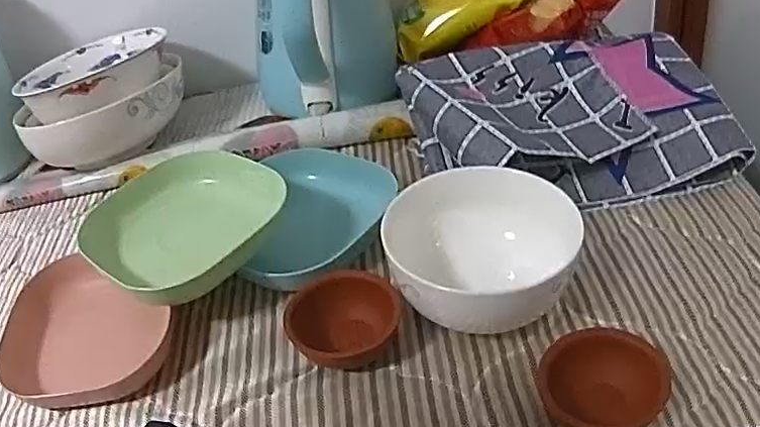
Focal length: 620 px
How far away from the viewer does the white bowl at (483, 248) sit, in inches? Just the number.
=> 16.4
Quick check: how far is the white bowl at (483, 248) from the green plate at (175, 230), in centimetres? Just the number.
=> 22.7
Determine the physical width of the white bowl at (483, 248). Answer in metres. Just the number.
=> 0.117
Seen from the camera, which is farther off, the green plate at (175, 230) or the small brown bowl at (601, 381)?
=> green plate
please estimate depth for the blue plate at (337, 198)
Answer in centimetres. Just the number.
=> 49.2
